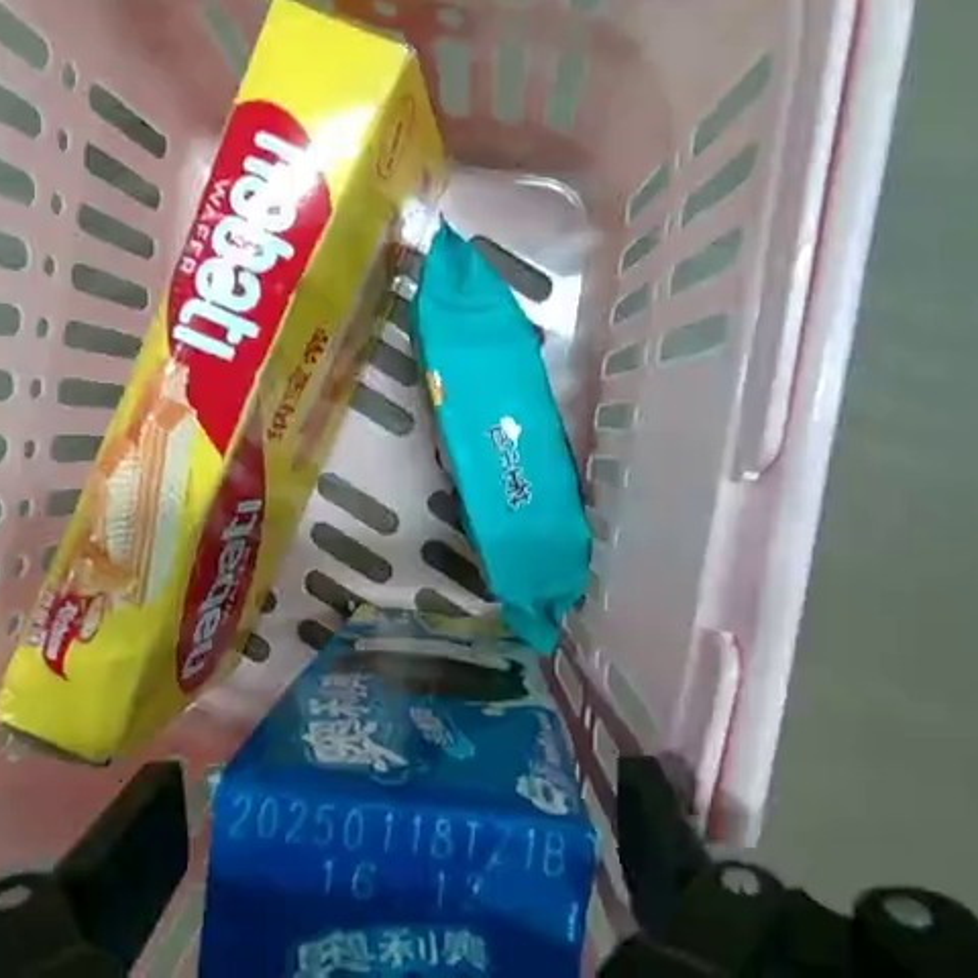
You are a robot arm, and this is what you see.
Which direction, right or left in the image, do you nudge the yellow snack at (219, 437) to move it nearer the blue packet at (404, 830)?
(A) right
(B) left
A
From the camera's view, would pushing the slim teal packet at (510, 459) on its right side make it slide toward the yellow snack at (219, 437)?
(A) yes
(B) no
A
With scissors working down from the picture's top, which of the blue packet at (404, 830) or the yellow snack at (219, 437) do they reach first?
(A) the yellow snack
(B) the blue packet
A
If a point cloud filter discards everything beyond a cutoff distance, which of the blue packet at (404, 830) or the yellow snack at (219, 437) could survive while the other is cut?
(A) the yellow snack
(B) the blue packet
B
